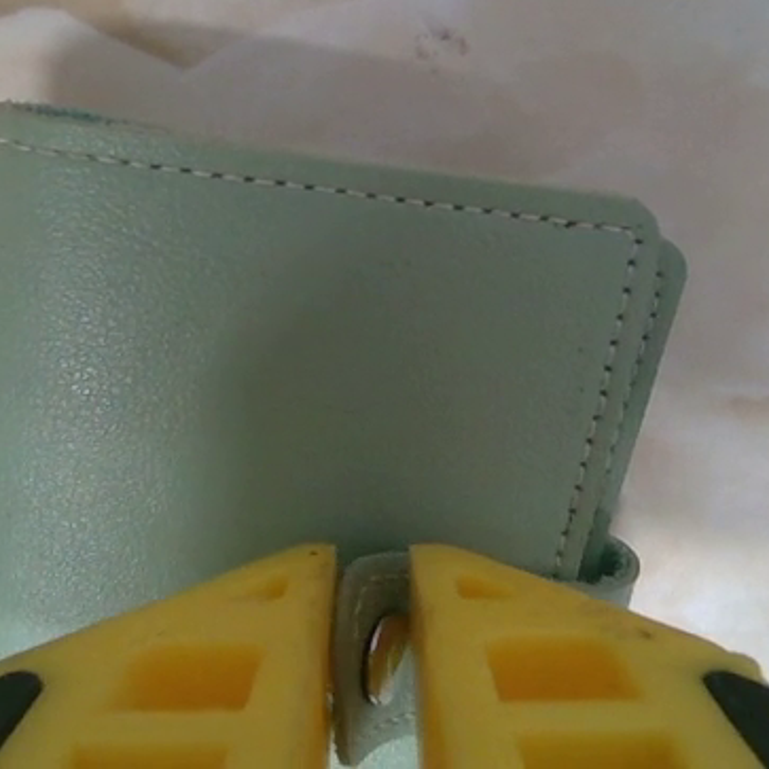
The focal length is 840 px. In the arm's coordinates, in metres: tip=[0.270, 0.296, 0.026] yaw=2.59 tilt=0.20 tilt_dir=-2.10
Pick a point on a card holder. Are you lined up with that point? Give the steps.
Card holder: pixel (306, 367)
Spot straight below the gripper: (374, 584)
Offset right in the image: about -0.007 m
Offset up in the image: about 0.026 m
Image right, in the arm's axes = (cos(yaw), sin(yaw)) = (cos(2.59), sin(2.59)) = (-0.852, 0.524)
Image up, in the arm's axes = (-sin(yaw), cos(yaw)) = (-0.524, -0.852)
Move = offset right * image right + offset up * image up = -0.007 * (-0.852, 0.524) + 0.026 * (-0.524, -0.852) = (-0.008, -0.026) m
New position = tip + move = (0.270, 0.296) + (-0.008, -0.026) = (0.262, 0.270) m
Length of the move = sqrt((-0.008)^2 + (-0.026)^2) = 0.027 m
Lined up (within 0.02 m)? 0.027 >= 0.02, so no
